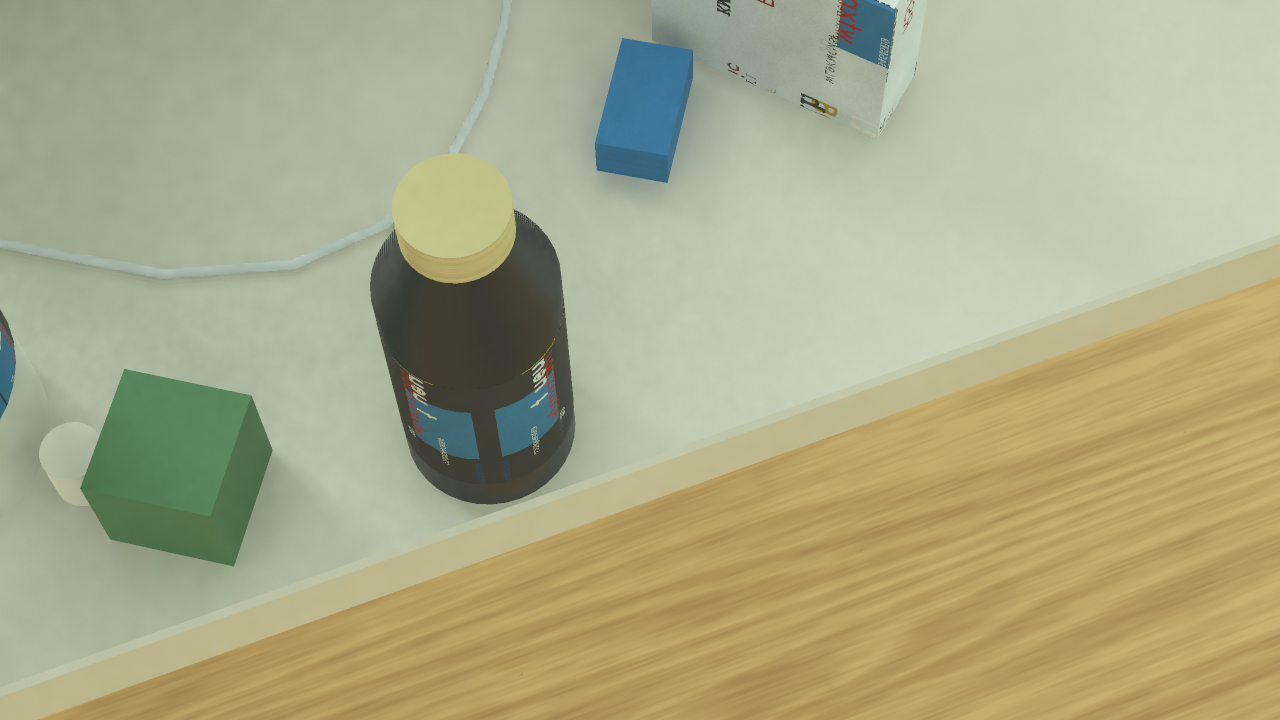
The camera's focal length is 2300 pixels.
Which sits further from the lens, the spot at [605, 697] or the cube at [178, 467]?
spot at [605, 697]

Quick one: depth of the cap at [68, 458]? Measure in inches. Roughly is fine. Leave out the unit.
26

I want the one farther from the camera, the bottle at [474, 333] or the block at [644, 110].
block

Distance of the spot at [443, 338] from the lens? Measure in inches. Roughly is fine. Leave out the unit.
23

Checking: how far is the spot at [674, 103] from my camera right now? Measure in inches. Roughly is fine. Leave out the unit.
28

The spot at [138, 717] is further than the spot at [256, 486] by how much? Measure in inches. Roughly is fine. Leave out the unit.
29

